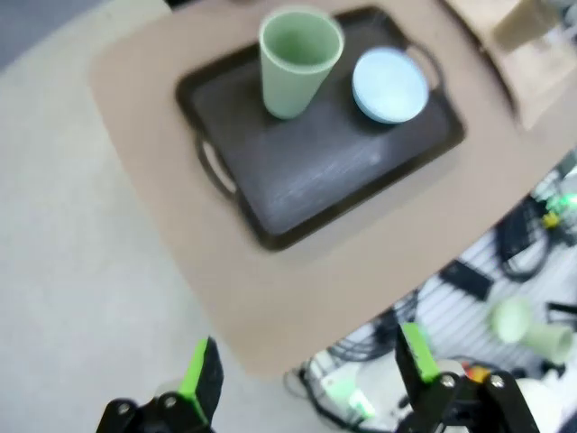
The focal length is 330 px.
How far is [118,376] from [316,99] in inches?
56.04

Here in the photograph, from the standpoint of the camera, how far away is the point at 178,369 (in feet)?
4.23

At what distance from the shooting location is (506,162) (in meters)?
0.52

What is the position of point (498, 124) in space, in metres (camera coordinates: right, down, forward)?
(0.400, -0.182, 0.517)

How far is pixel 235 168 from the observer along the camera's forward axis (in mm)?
447

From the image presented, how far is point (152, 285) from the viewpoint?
4.222 ft

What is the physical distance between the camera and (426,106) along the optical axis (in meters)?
0.49

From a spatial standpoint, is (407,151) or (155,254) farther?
(155,254)

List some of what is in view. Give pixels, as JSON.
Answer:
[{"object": "green tumbler", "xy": [301, 62]}]

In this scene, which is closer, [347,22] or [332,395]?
[347,22]

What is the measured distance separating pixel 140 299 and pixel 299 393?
2.694 ft

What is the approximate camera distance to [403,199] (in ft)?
1.58

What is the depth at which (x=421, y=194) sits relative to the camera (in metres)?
0.49

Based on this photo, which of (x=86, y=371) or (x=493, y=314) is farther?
(x=86, y=371)

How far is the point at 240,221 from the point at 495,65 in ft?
1.94

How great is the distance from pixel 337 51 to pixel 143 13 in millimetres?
1542

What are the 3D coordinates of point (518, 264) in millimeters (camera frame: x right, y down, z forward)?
(574, 109, 670)

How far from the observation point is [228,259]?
44.4cm
